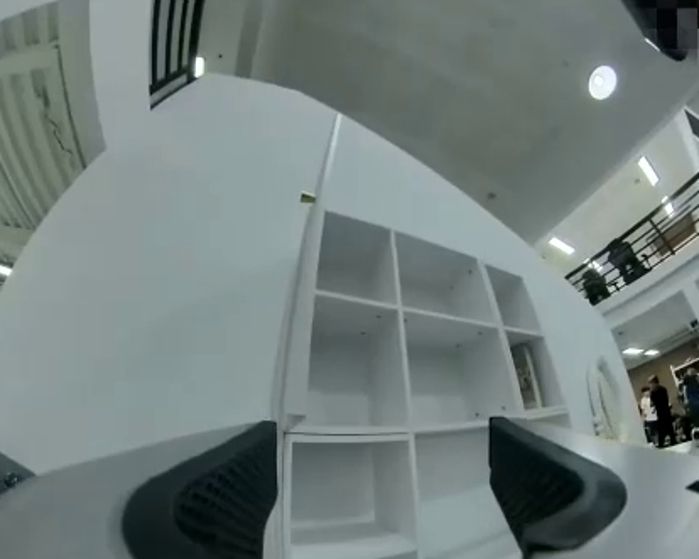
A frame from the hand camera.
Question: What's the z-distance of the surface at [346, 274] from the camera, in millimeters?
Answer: 976 millimeters.

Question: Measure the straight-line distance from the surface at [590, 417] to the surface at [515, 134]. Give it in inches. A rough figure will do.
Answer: 192 inches.

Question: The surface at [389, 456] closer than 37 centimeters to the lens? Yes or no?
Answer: No.

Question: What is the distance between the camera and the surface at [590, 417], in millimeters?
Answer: 1007 millimeters.

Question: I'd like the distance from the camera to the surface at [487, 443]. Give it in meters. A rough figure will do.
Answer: 0.77 meters.

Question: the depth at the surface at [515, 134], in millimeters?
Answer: 3847 millimeters.

